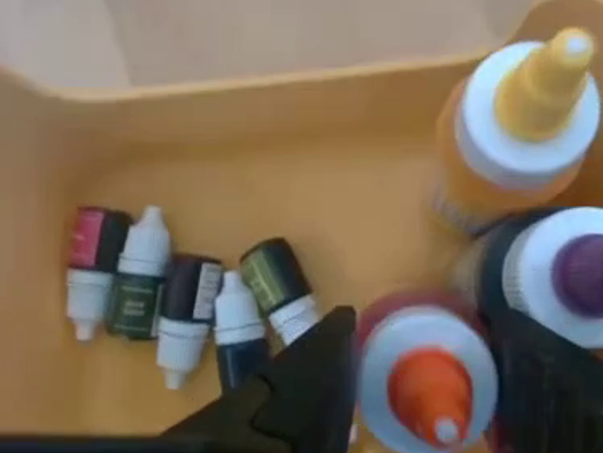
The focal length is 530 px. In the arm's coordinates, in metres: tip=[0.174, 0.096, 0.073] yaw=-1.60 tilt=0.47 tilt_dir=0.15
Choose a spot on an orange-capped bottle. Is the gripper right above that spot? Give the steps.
Orange-capped bottle: pixel (420, 384)
Going straight down, the gripper lands at: (423, 340)
Gap right in the image ≈ -0.001 m
Gap up in the image ≈ -0.005 m
Image right, in the arm's axes = (cos(yaw), sin(yaw)) = (cos(-1.60), sin(-1.60)) = (-0.029, -1.000)
Image up, in the arm's axes = (-sin(yaw), cos(yaw)) = (1.000, -0.029)
Move = gap right × image right + gap up × image up = -0.001 × (-0.029, -1.000) + (-0.005) × (1.000, -0.029) = (-0.005, 0.001) m
New position = tip + move = (0.174, 0.096) + (-0.005, 0.001) = (0.169, 0.097) m
Length of the move = √((-0.005)² + 0.001²) = 0.005 m
Lined up (within 0.02 m)? 0.005 < 0.02, so yes
